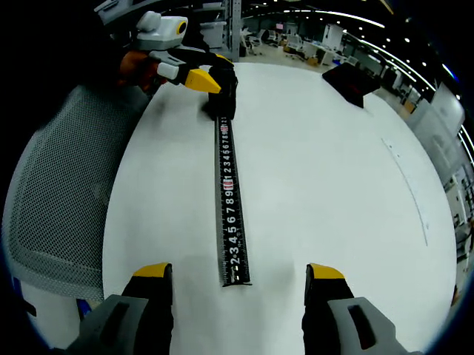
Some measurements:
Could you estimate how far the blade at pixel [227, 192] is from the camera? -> 170 mm
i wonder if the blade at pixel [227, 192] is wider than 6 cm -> nope
